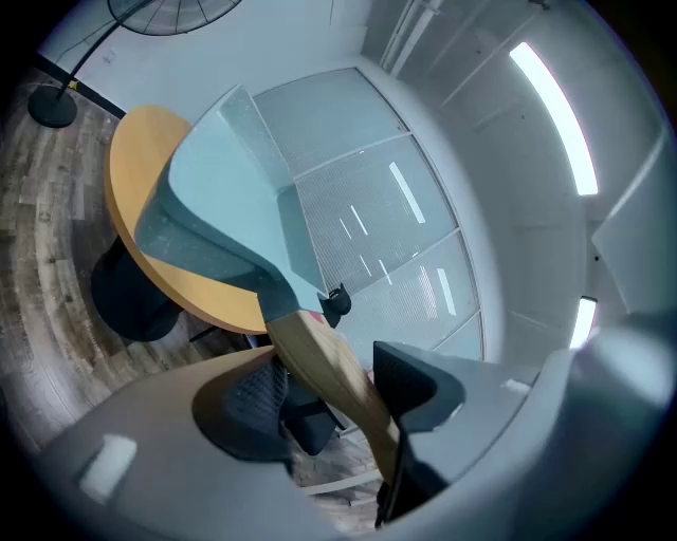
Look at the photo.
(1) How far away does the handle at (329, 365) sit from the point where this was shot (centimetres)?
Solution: 6.9 cm.
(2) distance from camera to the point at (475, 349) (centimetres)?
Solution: 162.5 cm.
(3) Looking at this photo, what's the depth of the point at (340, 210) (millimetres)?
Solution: 1232 mm.
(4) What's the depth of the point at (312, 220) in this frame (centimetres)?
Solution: 121.6 cm.
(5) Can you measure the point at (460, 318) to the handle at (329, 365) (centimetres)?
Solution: 207.2 cm.
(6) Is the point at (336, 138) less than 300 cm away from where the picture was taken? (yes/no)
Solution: Yes.
